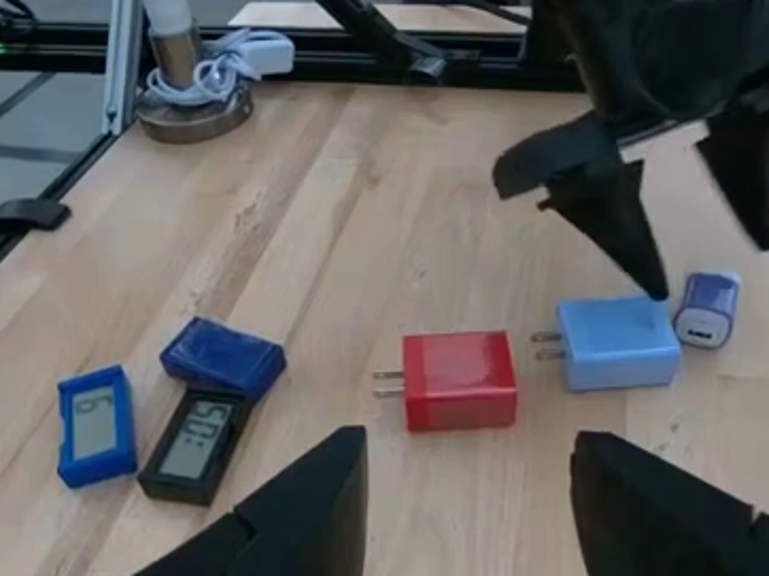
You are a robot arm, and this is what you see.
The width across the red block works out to 5.4 centimetres.
